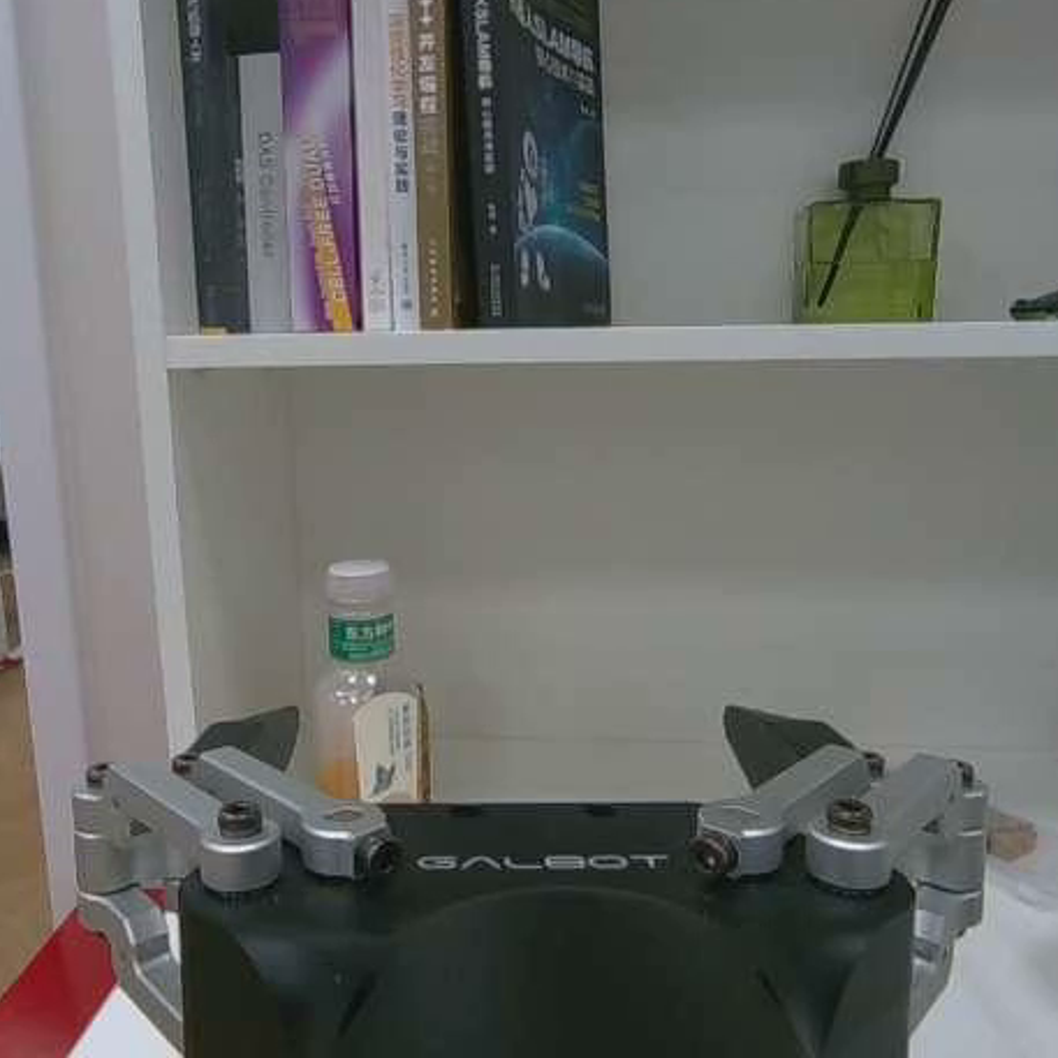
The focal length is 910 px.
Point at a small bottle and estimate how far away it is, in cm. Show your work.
Pixel: (883, 281)
Opposite edges: (799, 240), (938, 240)
Span in the image = 938 - 799 = 139 px
Actual span ≈ 9.5 cm
Depth = focal length · actual span / span in the image = 910 · 9.5 / 139 = 62.2 cm
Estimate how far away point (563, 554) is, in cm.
75.6
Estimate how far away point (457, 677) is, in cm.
78.3
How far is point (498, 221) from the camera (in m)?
0.53
